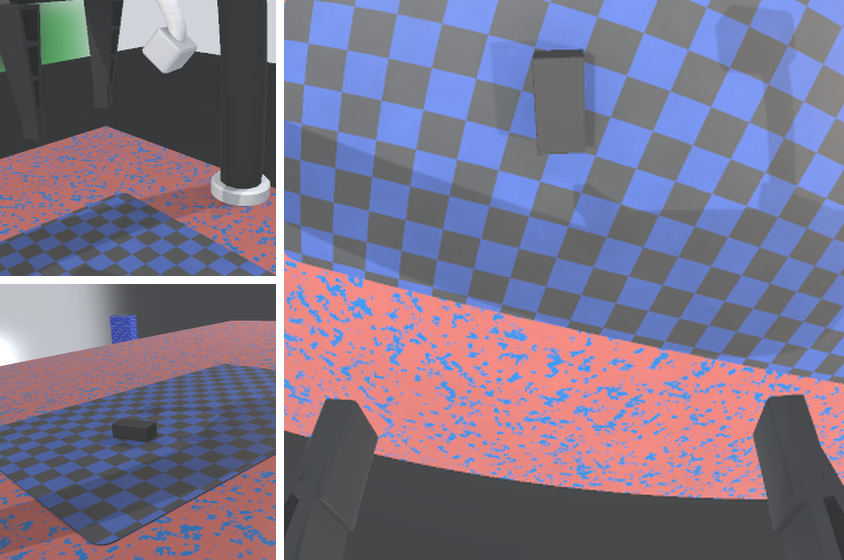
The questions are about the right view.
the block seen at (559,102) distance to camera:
0.24 metres
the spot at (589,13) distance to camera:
0.23 metres
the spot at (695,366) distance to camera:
0.40 metres
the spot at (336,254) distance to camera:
0.33 metres
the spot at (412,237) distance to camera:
0.32 metres
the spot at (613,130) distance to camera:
0.27 metres
